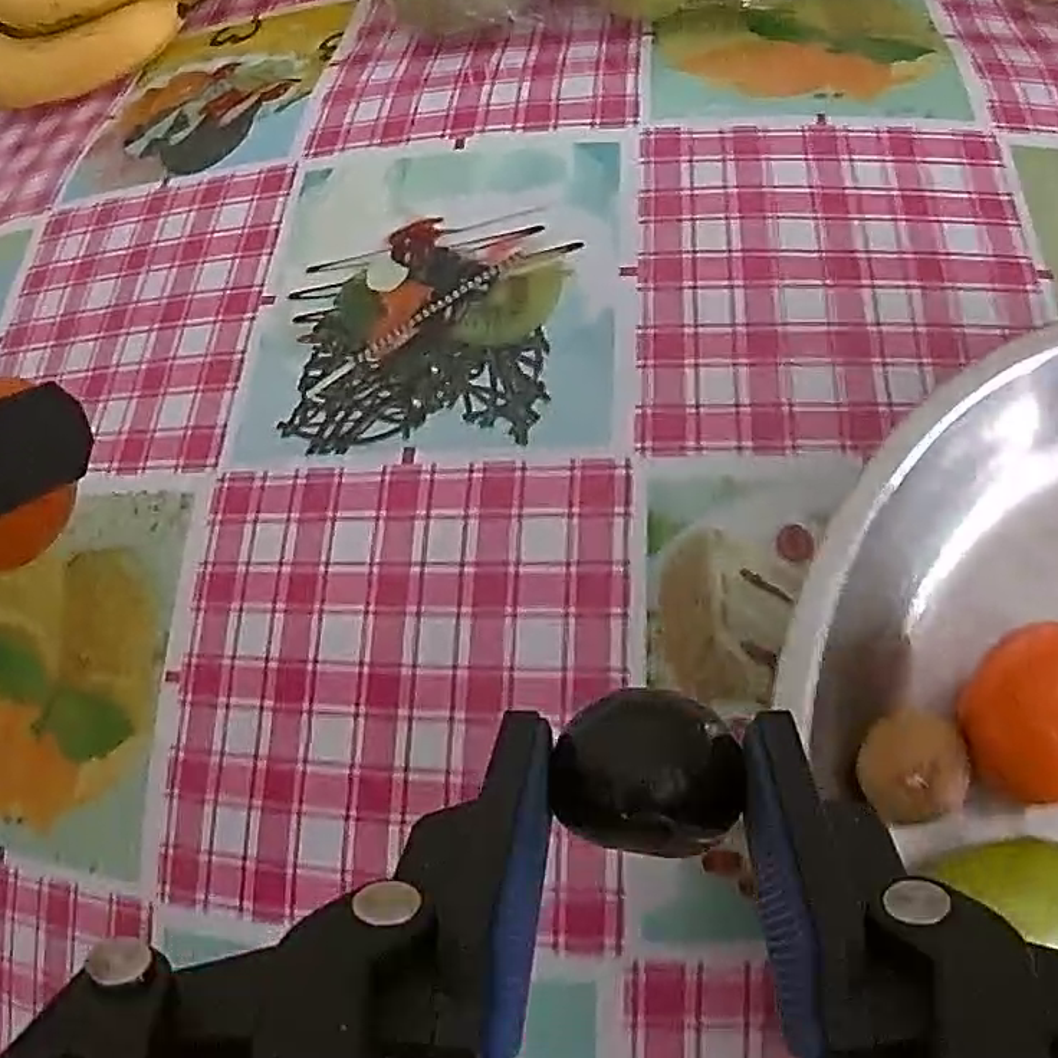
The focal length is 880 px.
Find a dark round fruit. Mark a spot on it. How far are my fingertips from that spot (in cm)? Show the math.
Where the fingertips would meet: pixel (644, 753), depth: about 12.9 cm
Dark round fruit: pixel (644, 772), depth: about 11.2 cm
Forward = object depth - fingertip depth = 11.2 - 12.9 = -1.7 cm
Right of the fingertips: about 0.0 cm
Down from the fingertips: about -0.2 cm
Straight-line distance = sqrt(forward^2 + right^2 + down^2) = sqrt((-1.7)^2 + 0.0^2 + (-0.2)^2) = 1.7 cm
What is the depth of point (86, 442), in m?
0.139
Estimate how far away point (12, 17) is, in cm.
30.4
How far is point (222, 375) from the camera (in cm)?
25.6
